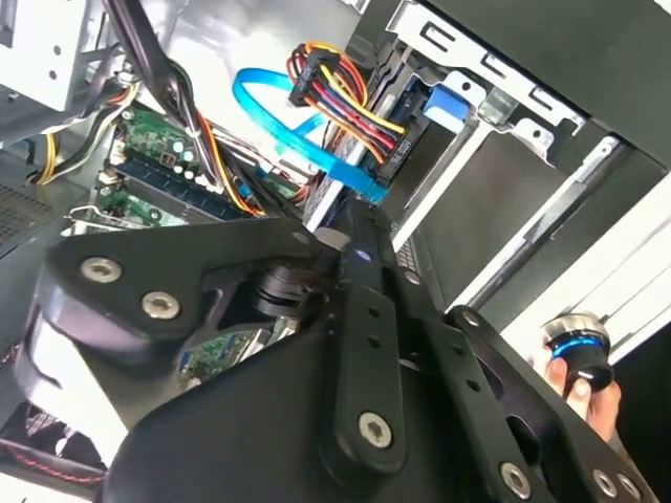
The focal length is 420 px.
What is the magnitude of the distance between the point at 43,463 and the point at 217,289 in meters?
0.320

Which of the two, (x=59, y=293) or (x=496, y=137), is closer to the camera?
(x=59, y=293)

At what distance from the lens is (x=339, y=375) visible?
0.069 m

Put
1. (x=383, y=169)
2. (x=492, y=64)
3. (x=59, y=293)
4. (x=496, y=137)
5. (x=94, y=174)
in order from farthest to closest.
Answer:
(x=94, y=174) → (x=496, y=137) → (x=383, y=169) → (x=492, y=64) → (x=59, y=293)

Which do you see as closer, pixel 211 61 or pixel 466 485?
pixel 466 485

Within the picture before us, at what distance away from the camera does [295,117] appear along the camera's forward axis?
325mm

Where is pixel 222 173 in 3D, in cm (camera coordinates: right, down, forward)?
(-7.4, -5.1, 27.7)

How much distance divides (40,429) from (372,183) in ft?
1.090

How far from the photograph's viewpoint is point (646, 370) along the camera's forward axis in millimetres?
483

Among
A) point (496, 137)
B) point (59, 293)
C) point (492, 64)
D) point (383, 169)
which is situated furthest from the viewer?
point (496, 137)

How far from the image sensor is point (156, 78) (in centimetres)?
20.8

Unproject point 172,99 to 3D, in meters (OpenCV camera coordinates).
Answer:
(-0.095, -0.089, 0.245)

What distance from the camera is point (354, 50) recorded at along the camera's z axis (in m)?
0.143

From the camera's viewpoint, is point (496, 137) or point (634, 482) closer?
point (634, 482)

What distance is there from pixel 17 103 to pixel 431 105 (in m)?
0.191

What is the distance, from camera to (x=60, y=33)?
152 millimetres

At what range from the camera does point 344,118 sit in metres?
0.170

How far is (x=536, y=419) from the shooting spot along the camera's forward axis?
0.313 ft

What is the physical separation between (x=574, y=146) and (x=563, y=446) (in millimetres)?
118

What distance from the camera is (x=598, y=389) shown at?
399mm

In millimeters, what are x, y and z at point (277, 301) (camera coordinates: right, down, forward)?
(-14, 13, 107)

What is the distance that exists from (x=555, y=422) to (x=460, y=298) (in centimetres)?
11.0

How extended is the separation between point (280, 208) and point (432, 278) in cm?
11.3
